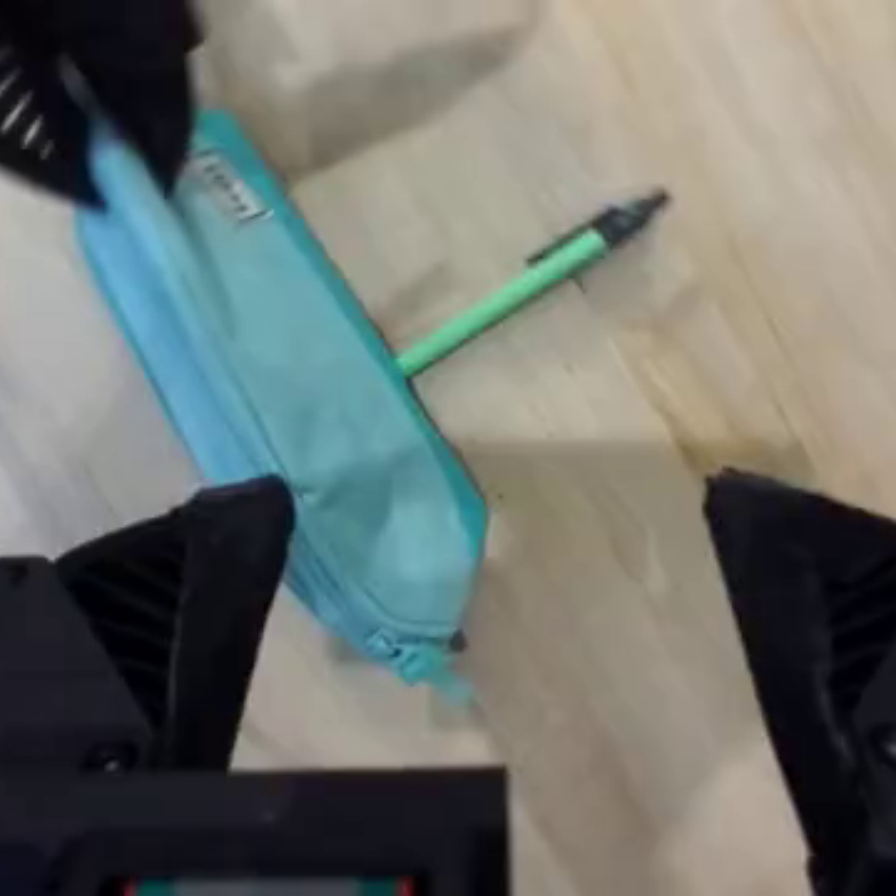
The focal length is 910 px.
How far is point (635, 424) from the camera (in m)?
0.392
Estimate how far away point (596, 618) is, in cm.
39.4
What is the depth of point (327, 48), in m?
0.385
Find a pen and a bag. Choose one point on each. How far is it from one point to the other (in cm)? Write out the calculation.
Pen: pixel (573, 252), depth ≈ 37.8 cm
Bag: pixel (237, 309), depth ≈ 31.3 cm
Offset in the image plane ≈ 12.5 cm
Depth offset = 37.8 − 31.3 = 6.5 cm
Distance = √(offset in the image plane² + depth offset²) = √(12.5² + 6.5²) = 14.1 cm
